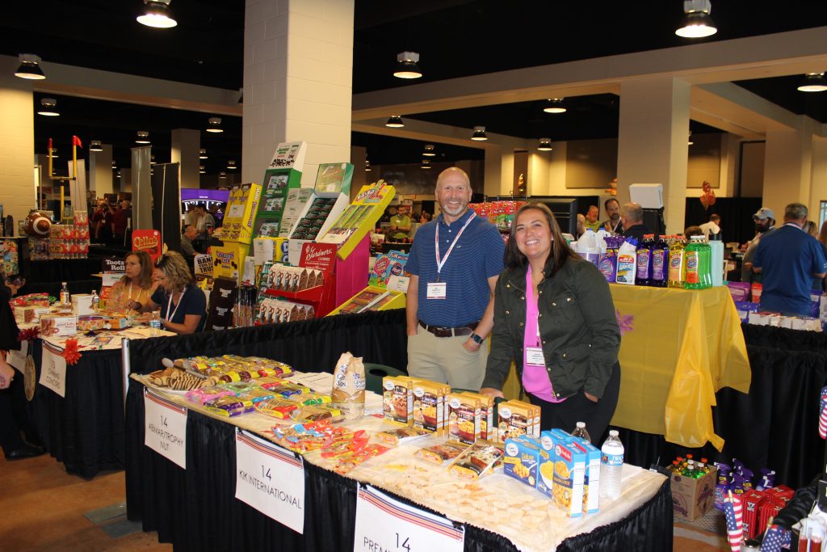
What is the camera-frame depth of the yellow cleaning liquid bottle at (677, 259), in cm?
360.4
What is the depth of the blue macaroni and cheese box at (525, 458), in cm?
185.0
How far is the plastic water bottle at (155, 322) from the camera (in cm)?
437.5
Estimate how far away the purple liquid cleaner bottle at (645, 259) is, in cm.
374.4
